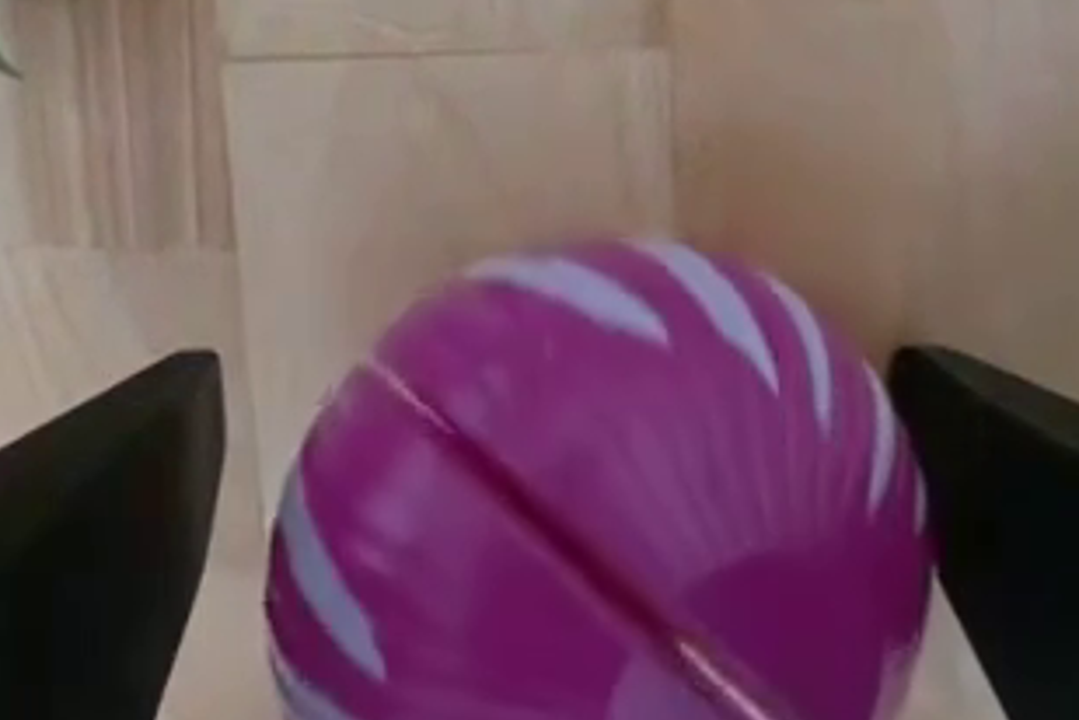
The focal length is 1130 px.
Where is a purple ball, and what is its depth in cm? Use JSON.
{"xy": [605, 519], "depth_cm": 7.7}
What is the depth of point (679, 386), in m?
0.082
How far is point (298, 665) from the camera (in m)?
0.083
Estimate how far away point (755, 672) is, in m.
0.077
